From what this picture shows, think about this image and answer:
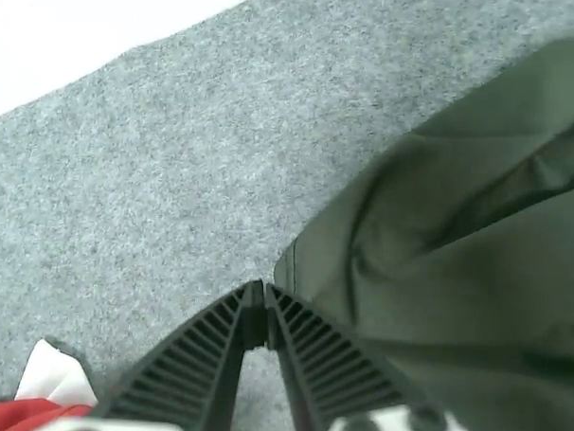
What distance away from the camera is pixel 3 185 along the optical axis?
30.7 cm

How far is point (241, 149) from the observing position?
26.9 cm

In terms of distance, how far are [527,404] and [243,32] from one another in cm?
26.7

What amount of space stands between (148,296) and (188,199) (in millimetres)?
65

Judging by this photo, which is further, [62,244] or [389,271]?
[62,244]

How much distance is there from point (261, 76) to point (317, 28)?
0.150 ft

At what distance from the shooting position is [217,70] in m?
0.283

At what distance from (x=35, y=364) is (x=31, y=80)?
0.636 ft

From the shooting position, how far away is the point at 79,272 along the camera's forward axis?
0.920 feet

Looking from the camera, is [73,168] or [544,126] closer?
[544,126]

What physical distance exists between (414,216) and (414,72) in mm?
86

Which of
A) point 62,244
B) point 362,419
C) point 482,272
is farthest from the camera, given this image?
point 62,244

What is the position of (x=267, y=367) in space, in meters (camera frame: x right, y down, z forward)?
(-0.011, 0.085, 0.240)

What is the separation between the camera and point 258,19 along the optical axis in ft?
0.928

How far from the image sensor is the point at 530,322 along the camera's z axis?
0.696 ft

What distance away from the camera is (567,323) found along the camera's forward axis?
0.684ft

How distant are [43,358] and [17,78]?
19.2 centimetres

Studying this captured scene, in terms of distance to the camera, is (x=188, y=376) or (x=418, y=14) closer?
(x=188, y=376)

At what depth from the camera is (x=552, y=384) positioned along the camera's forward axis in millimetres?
202

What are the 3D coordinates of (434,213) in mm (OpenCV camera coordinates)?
(80, -1, 232)

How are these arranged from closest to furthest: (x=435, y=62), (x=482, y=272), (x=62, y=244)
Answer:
(x=482, y=272) → (x=435, y=62) → (x=62, y=244)

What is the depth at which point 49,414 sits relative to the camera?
238mm

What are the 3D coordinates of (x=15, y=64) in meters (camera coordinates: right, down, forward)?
(-0.185, -0.102, 0.293)
